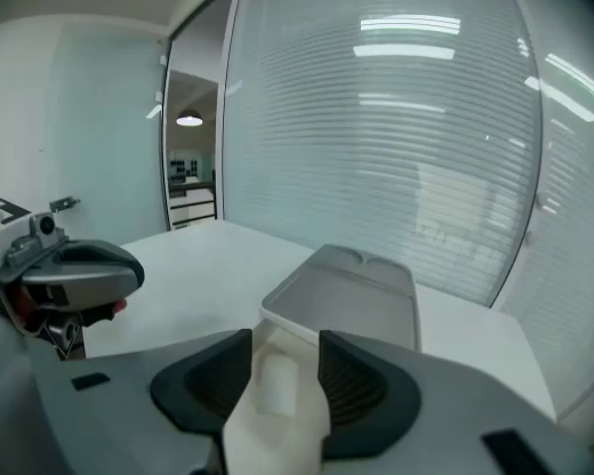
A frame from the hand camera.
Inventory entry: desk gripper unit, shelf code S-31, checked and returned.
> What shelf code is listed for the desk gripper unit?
S-31
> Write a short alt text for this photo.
A wrist-camera view of a gripper over a white table in a glass-walled room.
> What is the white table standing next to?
It is next to a glass partition with horizontal blinds.
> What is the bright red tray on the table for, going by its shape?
The tray is grey, not red, and its shape alone doesn't show what it is for.
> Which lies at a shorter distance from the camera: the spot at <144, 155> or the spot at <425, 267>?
The spot at <425, 267>.
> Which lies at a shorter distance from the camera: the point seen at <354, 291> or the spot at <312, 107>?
The point seen at <354, 291>.
